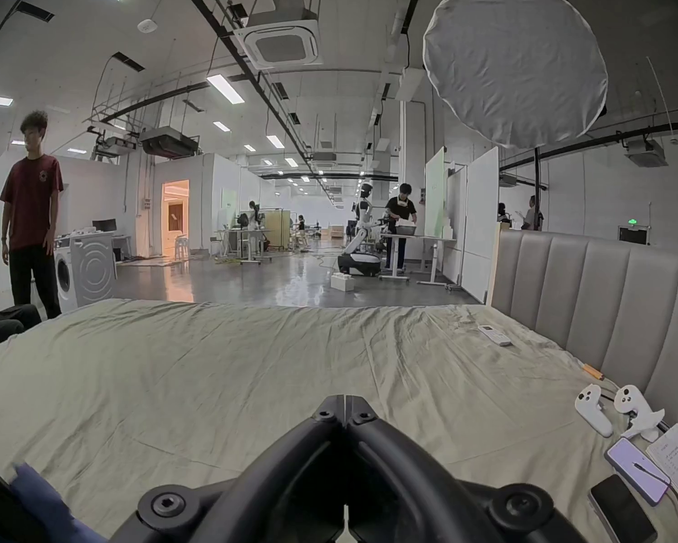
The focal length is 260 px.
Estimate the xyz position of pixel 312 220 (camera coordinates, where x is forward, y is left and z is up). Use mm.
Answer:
(7648, 799, 1533)

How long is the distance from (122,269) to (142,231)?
164.7 cm

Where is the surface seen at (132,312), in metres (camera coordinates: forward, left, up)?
(0.847, 0.872, -0.156)

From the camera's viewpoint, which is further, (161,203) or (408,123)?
(161,203)

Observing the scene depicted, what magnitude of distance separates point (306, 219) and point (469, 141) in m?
5.282

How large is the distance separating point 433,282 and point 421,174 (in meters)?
3.155

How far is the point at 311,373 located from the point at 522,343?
63.6 centimetres

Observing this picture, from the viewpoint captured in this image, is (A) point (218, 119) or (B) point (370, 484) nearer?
(B) point (370, 484)

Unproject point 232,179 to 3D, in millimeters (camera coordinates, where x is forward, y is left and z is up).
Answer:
(7279, 3291, 2881)

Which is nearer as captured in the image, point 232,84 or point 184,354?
point 184,354

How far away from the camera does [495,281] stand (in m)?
1.003

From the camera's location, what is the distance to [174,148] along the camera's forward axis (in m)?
5.670

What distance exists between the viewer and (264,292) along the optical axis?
10.703ft

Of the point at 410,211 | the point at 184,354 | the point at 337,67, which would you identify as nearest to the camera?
the point at 184,354

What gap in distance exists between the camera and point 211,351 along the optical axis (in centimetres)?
61.1

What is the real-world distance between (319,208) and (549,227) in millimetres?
7552

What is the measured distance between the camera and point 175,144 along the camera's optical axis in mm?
5611

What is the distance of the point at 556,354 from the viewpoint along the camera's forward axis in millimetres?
545

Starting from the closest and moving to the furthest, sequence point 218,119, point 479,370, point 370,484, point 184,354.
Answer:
1. point 370,484
2. point 479,370
3. point 184,354
4. point 218,119

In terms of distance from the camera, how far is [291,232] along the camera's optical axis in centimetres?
750.4

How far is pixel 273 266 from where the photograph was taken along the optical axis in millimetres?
5212

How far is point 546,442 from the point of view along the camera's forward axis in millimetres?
270

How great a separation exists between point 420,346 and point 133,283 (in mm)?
4858
